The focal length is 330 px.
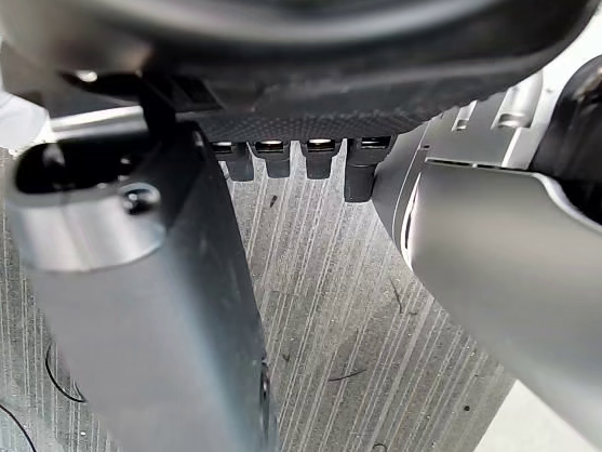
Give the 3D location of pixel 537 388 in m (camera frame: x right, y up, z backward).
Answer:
(0.057, -0.039, -0.079)

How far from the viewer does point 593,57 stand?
0.087m

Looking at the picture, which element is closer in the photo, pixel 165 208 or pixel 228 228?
pixel 165 208

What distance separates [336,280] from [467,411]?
0.453 m

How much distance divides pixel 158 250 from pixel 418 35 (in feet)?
0.148

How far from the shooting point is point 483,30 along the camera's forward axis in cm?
4.4

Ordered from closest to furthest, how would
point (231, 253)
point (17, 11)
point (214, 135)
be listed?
point (17, 11) < point (231, 253) < point (214, 135)

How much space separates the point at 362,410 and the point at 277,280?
0.390 m

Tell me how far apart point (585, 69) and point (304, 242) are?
23.36 inches

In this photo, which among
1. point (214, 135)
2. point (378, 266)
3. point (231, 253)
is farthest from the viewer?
point (378, 266)

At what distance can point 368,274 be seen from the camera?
2.250 feet

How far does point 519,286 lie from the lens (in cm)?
7.9

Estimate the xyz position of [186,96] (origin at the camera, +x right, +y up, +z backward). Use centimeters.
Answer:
(-2.0, 2.2, -5.7)

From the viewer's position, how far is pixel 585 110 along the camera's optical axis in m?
0.081

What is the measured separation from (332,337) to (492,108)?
685mm

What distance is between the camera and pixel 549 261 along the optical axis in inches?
2.89

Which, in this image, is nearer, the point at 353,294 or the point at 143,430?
the point at 143,430

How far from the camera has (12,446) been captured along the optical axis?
2.787 feet

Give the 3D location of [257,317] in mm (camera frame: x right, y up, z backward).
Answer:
(-11, -22, -80)

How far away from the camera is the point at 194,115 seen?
0.220ft

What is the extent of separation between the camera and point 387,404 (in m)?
0.769

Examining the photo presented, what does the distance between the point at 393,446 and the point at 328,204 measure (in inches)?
24.82

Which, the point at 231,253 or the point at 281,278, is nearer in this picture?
the point at 231,253
